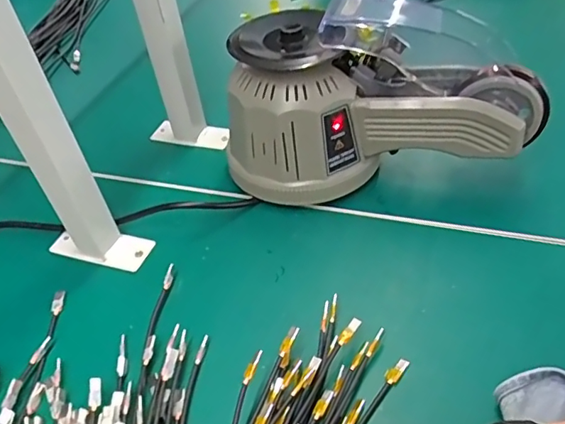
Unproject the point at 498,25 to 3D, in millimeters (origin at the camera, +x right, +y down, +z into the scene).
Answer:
(392, -336, 932)

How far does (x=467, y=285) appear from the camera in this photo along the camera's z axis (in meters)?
0.445

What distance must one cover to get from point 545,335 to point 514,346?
3.0 centimetres

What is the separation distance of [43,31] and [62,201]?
0.579 meters

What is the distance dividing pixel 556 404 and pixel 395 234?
0.203m

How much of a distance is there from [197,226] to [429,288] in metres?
0.226

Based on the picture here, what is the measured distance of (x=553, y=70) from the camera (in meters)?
1.100

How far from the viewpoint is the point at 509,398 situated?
13.42 inches

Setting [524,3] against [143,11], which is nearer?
[143,11]

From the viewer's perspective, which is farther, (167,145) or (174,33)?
(167,145)

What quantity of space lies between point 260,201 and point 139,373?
0.207 metres

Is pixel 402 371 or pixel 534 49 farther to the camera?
pixel 534 49

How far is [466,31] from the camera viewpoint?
48.8 centimetres

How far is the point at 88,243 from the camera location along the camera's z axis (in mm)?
486

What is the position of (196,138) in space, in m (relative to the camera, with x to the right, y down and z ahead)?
(-0.103, -0.088, 0.630)

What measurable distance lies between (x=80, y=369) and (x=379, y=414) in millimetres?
232

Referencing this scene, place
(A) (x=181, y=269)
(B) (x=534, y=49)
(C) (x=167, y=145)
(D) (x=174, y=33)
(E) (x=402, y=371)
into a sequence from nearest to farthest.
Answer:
(E) (x=402, y=371) < (A) (x=181, y=269) < (D) (x=174, y=33) < (C) (x=167, y=145) < (B) (x=534, y=49)

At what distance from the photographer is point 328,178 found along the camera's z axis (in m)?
0.502

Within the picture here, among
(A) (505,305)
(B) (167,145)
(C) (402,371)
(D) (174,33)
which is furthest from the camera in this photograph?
(B) (167,145)

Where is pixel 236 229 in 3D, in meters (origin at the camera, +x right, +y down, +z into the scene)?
(-0.043, 0.017, 0.498)

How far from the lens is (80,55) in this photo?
0.822m

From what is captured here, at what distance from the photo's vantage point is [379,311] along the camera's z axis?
42.4 cm

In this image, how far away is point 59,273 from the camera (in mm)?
493
